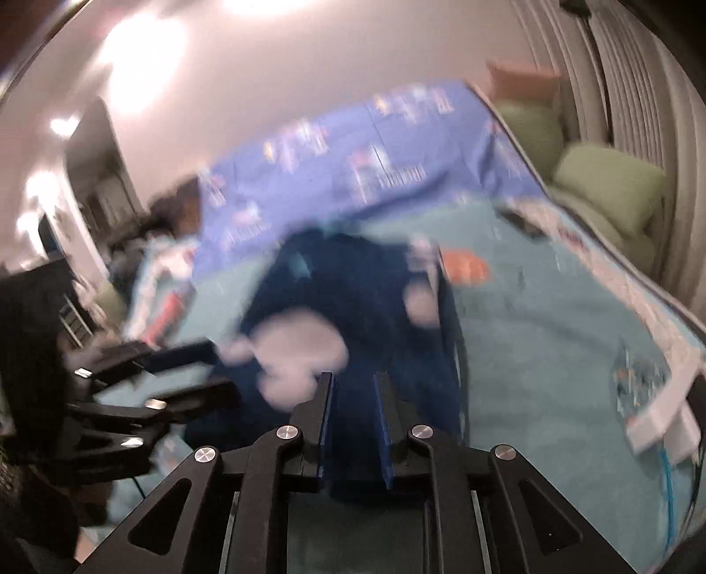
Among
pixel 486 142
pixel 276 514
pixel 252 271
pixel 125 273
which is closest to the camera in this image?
pixel 276 514

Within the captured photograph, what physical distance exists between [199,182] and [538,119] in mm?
1750

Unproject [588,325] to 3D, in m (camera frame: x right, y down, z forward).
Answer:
(0.259, 0.015, 0.219)

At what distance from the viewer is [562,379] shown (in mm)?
180

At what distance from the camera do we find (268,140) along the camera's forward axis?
1.169 metres

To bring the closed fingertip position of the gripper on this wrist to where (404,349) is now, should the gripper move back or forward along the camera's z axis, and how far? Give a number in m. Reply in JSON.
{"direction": "forward", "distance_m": 0.041}

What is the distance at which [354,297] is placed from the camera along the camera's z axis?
20.4 centimetres

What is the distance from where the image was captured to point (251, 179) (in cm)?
116.3

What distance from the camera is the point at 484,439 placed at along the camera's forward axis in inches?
6.52

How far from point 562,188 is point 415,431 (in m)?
1.211

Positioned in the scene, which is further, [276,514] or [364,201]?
[364,201]

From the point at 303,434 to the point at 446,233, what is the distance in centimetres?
48.4

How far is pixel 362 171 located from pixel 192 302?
2.453 feet

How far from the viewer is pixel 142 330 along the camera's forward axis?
885mm

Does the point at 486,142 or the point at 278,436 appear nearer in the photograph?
the point at 278,436

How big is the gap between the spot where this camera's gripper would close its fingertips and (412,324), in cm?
7.2

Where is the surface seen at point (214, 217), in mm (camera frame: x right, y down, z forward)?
(-718, -479, 1207)

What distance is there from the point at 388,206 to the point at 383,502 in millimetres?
816

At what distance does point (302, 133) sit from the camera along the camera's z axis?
111.9 centimetres

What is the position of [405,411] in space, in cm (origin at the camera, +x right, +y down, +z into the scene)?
(1.8, 3.5, 8.9)

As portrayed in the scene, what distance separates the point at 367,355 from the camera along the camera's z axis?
16.9 cm

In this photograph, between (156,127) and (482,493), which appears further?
(156,127)

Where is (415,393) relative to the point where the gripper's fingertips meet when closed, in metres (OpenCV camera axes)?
(0.033, 0.010, 0.017)

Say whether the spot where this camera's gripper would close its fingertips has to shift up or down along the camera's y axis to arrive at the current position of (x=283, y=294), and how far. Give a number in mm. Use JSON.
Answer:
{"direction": "up", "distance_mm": 51}

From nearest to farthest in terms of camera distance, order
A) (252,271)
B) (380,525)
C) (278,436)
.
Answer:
(278,436) < (380,525) < (252,271)

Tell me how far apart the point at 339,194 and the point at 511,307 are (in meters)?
0.785

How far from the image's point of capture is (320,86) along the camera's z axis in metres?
1.025
